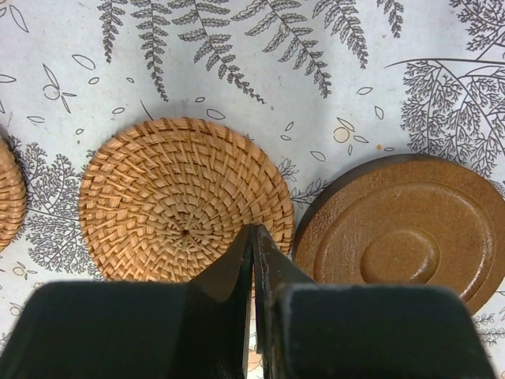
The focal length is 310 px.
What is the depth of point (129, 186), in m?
0.143
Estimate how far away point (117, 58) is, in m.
0.130
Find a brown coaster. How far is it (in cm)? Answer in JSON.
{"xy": [407, 219], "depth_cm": 14.8}
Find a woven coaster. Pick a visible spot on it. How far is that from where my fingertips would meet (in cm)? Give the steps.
Where the fingertips would meet: pixel (253, 231), depth ≈ 14.9 cm
Woven coaster: pixel (170, 189), depth ≈ 14.4 cm
Forward = object depth − fingertip depth = 14.4 − 14.9 = -0.5 cm
Right of the fingertips ≈ -3.9 cm
Down from the fingertips ≈ -2.0 cm
Total distance = √(forward² + right² + down²) = √((-0.5)² + (-3.9)² + (-2.0)²) = 4.4 cm
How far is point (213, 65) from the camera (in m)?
0.132
